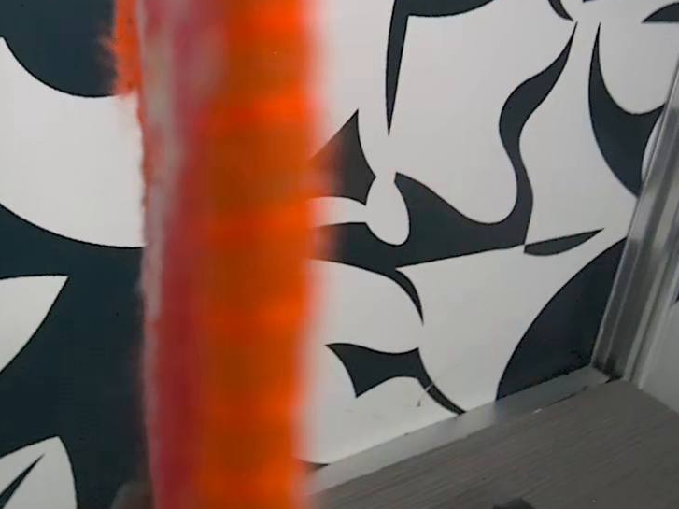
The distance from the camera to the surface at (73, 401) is 0.349 m.
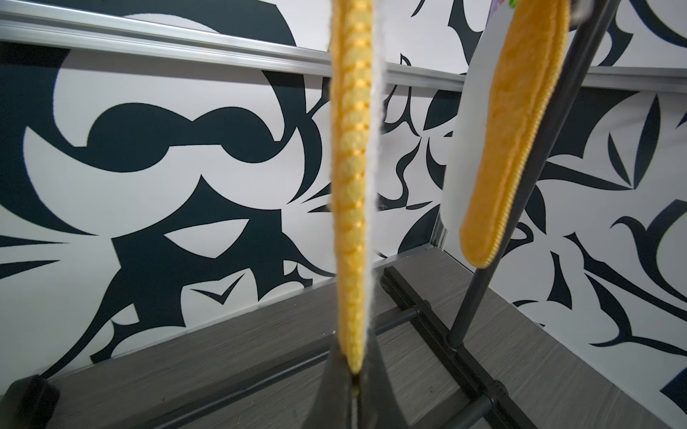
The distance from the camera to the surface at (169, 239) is 0.361 m.
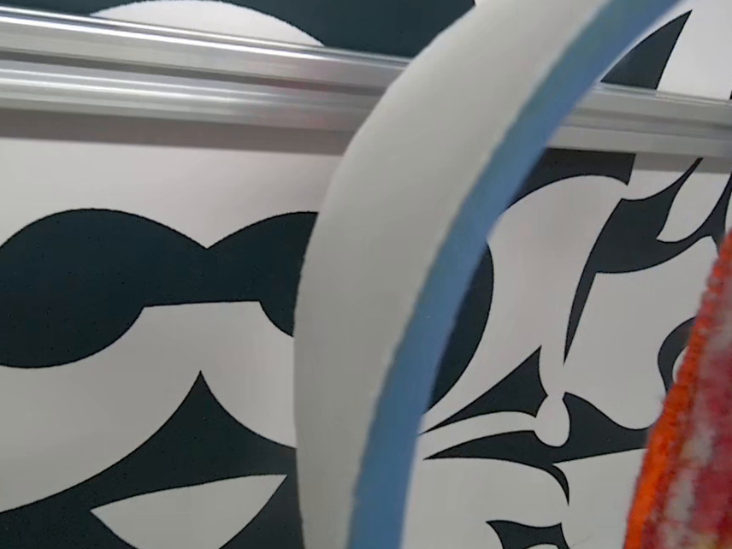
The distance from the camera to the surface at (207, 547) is 0.366 m.
